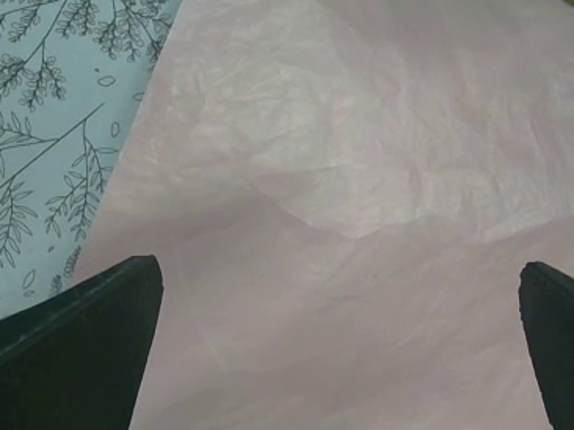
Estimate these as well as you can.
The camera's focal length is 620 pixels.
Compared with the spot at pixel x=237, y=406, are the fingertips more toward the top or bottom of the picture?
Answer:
top
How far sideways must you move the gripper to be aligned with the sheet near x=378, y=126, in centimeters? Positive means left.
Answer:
-1.7
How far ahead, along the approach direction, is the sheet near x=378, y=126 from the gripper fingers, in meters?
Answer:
0.124
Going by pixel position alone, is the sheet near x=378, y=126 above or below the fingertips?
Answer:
above
